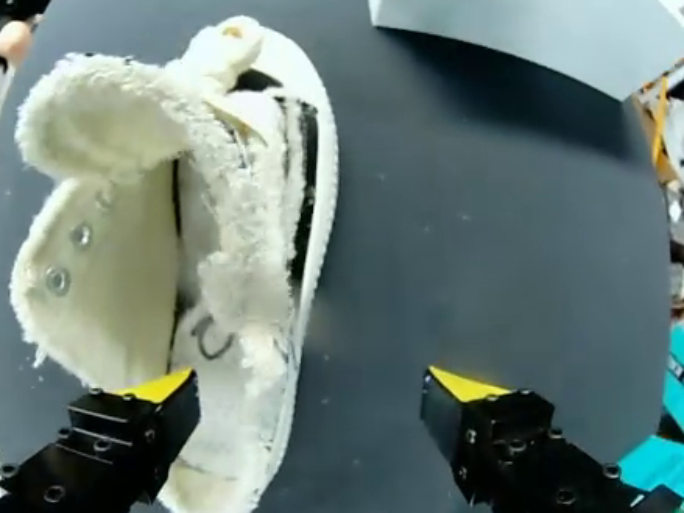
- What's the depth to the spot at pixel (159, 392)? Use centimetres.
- 8.3 centimetres
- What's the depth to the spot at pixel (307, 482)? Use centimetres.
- 16.4 centimetres
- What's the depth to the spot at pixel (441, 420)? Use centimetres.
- 9.8 centimetres
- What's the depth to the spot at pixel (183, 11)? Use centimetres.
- 19.3 centimetres
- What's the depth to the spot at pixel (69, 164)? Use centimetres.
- 7.8 centimetres
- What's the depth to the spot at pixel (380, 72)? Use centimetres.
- 19.9 centimetres
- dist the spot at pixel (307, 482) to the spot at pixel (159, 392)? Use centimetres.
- 12.9 centimetres
